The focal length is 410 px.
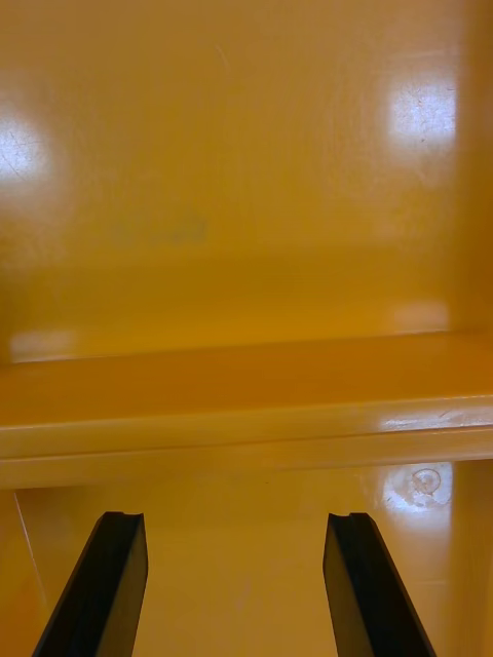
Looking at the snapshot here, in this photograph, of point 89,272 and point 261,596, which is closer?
point 89,272

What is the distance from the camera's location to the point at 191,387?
186mm

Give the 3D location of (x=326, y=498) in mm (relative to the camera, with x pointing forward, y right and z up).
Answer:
(253, 55, -107)

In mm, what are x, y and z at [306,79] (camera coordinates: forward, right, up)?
(186, 32, 116)

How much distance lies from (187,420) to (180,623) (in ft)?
0.684

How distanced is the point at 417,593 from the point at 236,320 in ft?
0.754

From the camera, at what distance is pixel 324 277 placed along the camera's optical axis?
8.37 inches

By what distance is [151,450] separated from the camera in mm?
168

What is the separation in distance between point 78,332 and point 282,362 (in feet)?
0.370

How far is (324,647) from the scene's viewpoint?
0.944ft

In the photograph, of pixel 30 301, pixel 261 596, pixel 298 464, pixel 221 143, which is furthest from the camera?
pixel 261 596

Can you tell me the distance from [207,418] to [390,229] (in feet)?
0.432

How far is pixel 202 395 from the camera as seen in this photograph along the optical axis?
0.178 m

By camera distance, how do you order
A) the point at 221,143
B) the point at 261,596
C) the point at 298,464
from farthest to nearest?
the point at 261,596
the point at 221,143
the point at 298,464

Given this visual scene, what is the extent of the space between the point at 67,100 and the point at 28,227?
0.212ft

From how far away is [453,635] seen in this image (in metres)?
0.284

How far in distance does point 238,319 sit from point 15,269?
0.121m

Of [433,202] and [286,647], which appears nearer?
[433,202]

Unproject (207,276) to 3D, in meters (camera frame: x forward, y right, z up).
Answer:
(0.213, -0.016, 0.027)

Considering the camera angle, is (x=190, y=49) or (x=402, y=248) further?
(x=402, y=248)

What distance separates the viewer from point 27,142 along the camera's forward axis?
19.5 cm

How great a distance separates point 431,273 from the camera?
8.33 inches

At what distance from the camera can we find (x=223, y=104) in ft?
0.622
